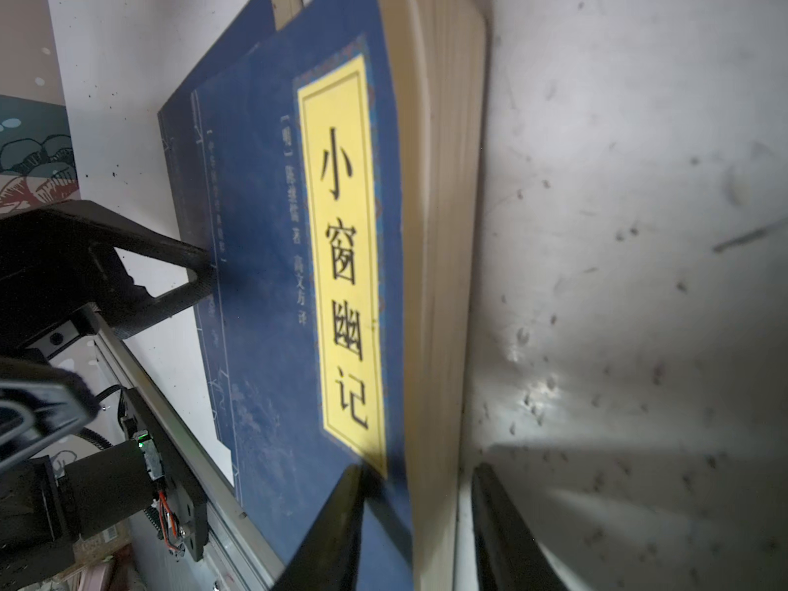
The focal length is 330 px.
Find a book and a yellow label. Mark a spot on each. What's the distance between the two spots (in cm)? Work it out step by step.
Book: at (322, 140), depth ≈ 8.4 cm
Yellow label: at (332, 99), depth ≈ 7.8 cm
Offset in the image plane ≈ 0.8 cm
Depth offset = 8.4 − 7.8 = 0.6 cm
Total distance = √(offset in the image plane² + depth offset²) = √(0.8² + 0.6²) = 1.0 cm
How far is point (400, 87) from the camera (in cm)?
6.4
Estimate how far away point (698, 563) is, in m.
0.068
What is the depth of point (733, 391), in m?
0.061
